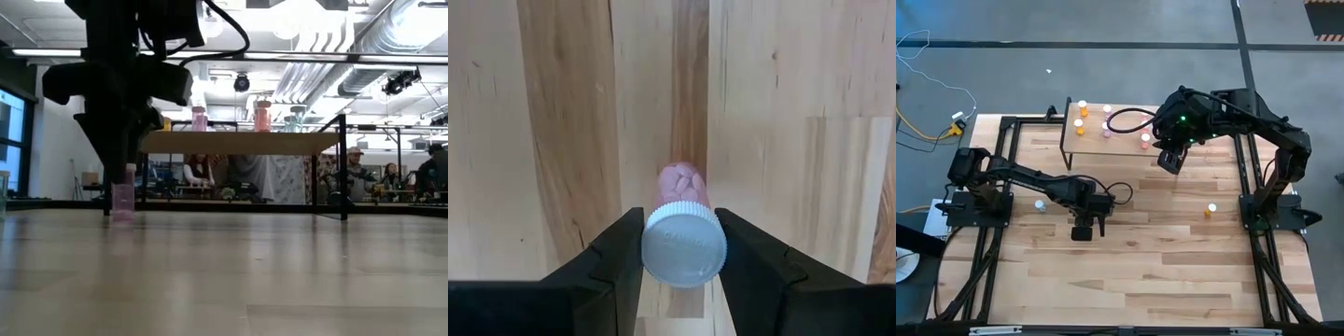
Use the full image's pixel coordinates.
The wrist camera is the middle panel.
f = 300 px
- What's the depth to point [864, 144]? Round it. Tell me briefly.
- The range from the camera to point [864, 144] is 15 cm.
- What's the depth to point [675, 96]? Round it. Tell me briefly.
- The range from the camera to point [675, 96] is 15 cm.
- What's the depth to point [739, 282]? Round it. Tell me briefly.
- The range from the camera to point [739, 282] is 8 cm.
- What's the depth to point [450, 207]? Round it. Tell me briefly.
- The range from the camera to point [450, 207] is 16 cm.
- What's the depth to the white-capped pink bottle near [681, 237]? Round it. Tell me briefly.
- The range from the camera to the white-capped pink bottle near [681, 237] is 9 cm.
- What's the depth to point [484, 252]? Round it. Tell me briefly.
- The range from the camera to point [484, 252] is 17 cm.
